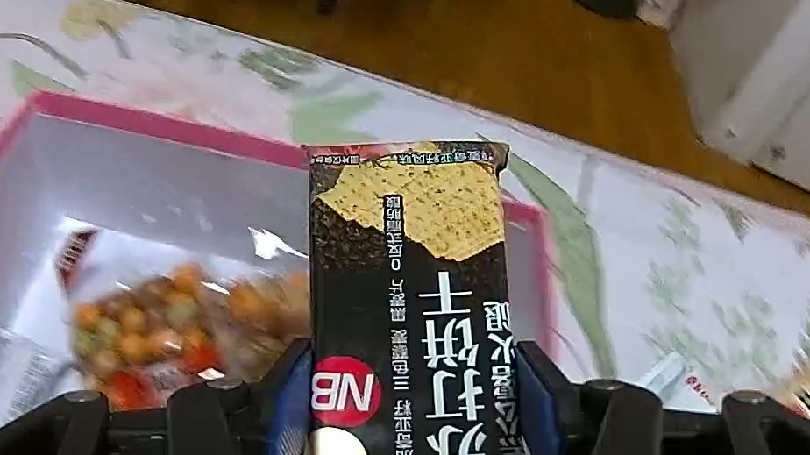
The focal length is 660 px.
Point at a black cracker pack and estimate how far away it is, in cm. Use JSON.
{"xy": [416, 446], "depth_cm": 14.0}
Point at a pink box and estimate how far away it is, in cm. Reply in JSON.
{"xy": [222, 196], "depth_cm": 35.8}
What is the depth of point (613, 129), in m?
1.369
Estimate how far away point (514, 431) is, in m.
0.143
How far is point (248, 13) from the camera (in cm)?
126.5
